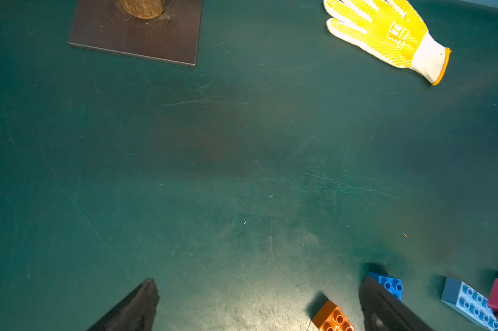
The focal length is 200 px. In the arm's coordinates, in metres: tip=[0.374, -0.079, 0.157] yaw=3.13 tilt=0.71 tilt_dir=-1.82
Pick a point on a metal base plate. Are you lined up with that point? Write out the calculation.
Metal base plate: at (162, 39)
Going straight down, the gripper lands at: (234, 234)
Offset right in the image: about -0.098 m
Offset up in the image: about 0.230 m
Image right, in the arm's axes = (cos(yaw), sin(yaw)) = (cos(3.13), sin(3.13)) = (-1.000, 0.012)
Image up, in the arm's axes = (-sin(yaw), cos(yaw)) = (-0.012, -1.000)
Move = offset right * image right + offset up * image up = -0.098 * (-1.000, 0.012) + 0.230 * (-0.012, -1.000) = (0.095, -0.231) m
Goal = tip + move = (0.374, -0.079) + (0.095, -0.231) = (0.469, -0.310) m
Length of the move = sqrt(0.095^2 + (-0.231)^2) = 0.250 m
Lined up (within 0.02 m)? 0.250 >= 0.02, so no
